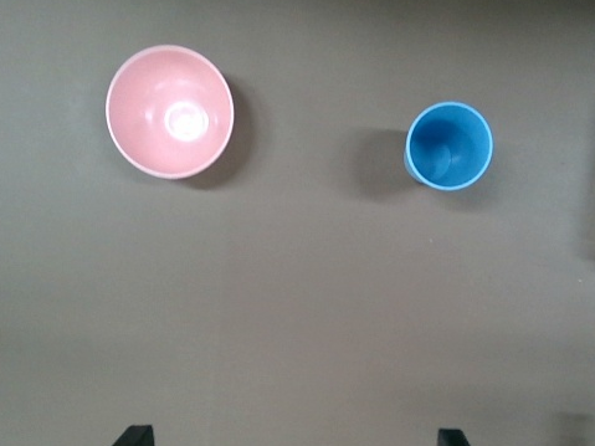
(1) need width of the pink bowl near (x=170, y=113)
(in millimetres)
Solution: 136 mm.
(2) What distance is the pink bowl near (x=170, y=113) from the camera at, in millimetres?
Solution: 548 mm.
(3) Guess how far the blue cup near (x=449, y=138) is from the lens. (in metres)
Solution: 0.532 m.
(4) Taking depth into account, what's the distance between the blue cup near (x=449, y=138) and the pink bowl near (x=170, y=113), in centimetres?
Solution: 31.6 cm.
